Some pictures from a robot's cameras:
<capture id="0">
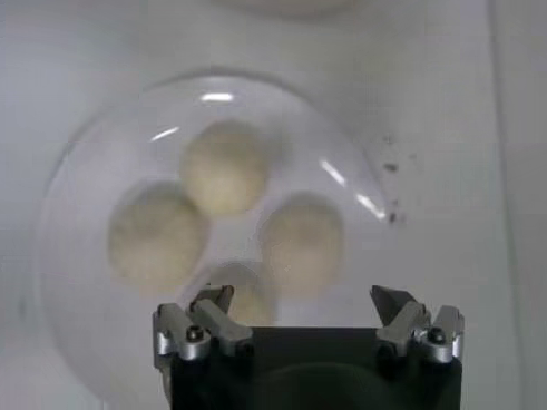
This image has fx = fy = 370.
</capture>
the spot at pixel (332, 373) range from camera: 5.2 inches
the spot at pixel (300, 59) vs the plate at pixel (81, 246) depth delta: 2.2 inches
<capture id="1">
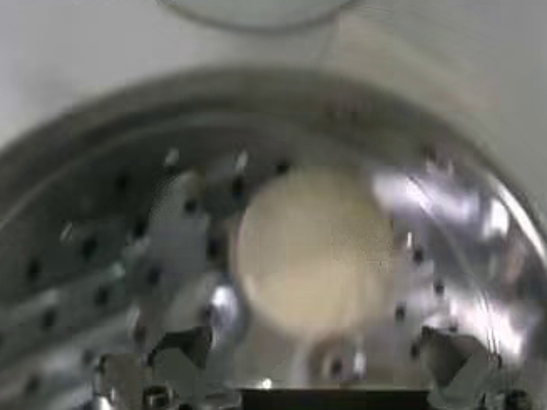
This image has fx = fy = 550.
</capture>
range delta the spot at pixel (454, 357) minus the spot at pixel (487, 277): -2.0 inches
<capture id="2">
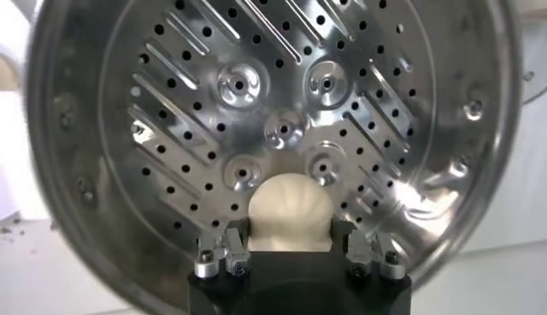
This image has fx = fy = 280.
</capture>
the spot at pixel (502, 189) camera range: 18.9 inches
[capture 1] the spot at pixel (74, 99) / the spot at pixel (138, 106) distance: 6.2 inches
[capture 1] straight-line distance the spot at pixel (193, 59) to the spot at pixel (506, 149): 10.8 inches
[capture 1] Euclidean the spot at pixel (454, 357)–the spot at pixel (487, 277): 2.5 inches
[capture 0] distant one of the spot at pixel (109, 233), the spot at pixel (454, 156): the spot at pixel (454, 156)
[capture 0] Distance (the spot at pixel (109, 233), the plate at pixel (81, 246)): 0.9 inches
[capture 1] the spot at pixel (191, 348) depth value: 7.4 inches
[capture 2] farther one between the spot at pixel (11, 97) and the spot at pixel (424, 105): the spot at pixel (11, 97)
